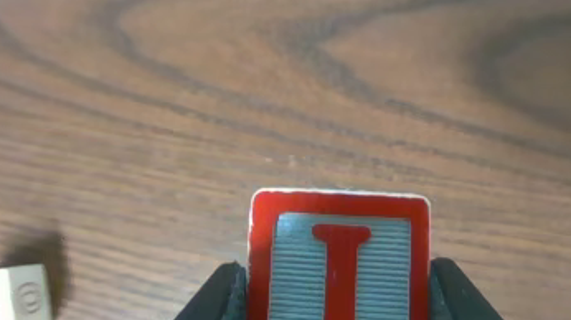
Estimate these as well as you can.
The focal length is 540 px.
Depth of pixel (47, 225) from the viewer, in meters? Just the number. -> 0.288
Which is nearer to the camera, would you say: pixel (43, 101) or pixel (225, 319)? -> pixel (225, 319)
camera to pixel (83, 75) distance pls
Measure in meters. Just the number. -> 0.296
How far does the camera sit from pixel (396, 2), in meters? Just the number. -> 0.270
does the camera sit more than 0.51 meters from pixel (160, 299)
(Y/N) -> N.
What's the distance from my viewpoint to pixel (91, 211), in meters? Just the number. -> 0.285
